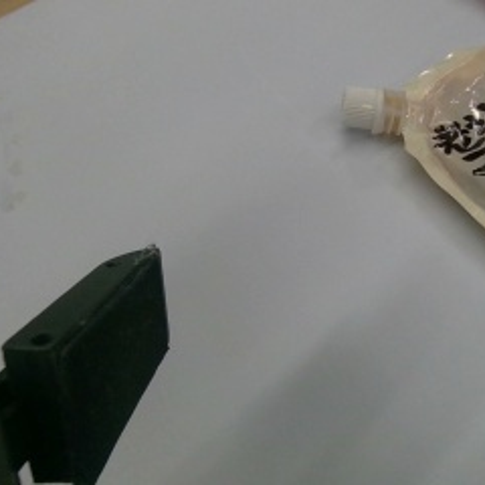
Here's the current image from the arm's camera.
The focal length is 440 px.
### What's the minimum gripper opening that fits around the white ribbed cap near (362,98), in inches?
0.6

